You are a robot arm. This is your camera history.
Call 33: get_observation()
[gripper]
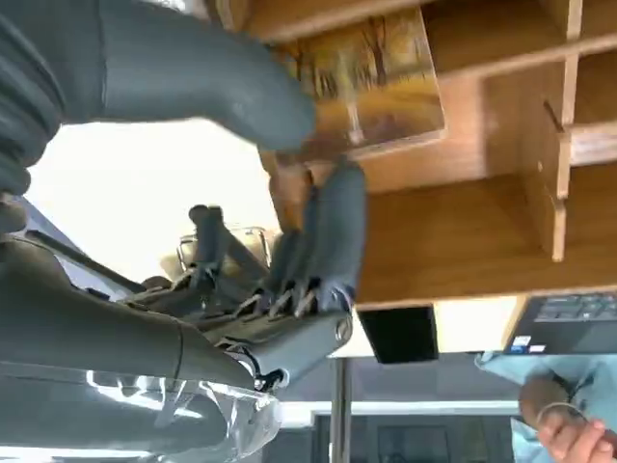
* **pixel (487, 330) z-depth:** 46 cm
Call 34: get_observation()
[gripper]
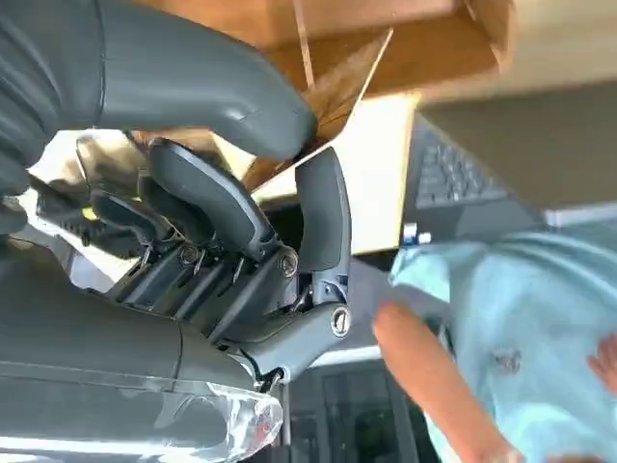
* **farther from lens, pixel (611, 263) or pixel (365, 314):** pixel (365, 314)
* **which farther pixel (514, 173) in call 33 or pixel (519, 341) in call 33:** pixel (519, 341) in call 33
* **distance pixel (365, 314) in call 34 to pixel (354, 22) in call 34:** 268 cm
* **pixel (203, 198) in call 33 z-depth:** 33 cm
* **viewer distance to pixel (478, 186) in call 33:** 21 cm
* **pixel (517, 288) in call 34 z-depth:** 65 cm
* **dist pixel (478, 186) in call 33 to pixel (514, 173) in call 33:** 2 cm
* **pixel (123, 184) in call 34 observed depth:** 39 cm
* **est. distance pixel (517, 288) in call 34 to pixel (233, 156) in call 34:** 49 cm
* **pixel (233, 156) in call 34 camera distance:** 43 cm
